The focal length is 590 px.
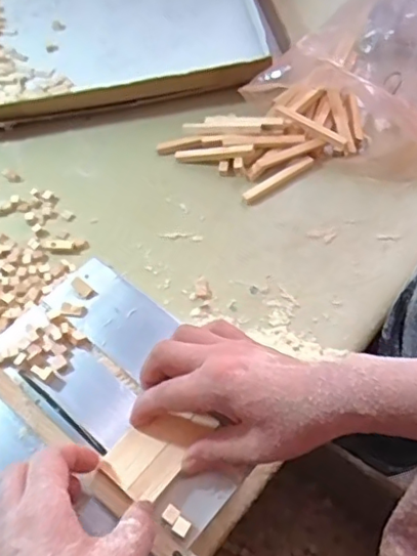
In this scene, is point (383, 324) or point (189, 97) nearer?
point (383, 324)

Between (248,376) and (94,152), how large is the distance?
437 millimetres

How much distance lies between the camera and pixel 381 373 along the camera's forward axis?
0.376 meters

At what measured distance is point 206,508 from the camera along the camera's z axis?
0.413m

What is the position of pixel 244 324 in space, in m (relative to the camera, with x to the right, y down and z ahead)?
(0.035, 0.045, 0.589)

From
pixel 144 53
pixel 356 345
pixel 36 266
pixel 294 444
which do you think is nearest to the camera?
pixel 294 444

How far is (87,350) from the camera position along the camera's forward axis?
48.1 cm

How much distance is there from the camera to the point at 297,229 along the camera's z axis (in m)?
0.643

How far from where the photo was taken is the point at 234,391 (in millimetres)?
379

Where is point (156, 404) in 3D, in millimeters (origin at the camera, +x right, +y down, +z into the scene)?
(-35, 85, 406)

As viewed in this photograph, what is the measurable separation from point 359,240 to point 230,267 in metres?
0.143

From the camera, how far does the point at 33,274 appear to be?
623 millimetres

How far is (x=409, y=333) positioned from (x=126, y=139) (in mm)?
411

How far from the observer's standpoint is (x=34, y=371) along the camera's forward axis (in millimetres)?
464

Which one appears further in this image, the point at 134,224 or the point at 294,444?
the point at 134,224

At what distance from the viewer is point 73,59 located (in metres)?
0.796

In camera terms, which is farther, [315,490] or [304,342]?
[315,490]

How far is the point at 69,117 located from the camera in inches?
29.16

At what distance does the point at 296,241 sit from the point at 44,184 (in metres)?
0.307

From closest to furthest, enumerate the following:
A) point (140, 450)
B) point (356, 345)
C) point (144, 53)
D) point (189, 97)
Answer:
point (140, 450)
point (356, 345)
point (189, 97)
point (144, 53)

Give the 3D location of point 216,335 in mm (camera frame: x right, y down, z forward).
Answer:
(6, 41, 433)

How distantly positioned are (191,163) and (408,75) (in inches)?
11.52

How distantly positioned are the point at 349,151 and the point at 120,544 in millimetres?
500
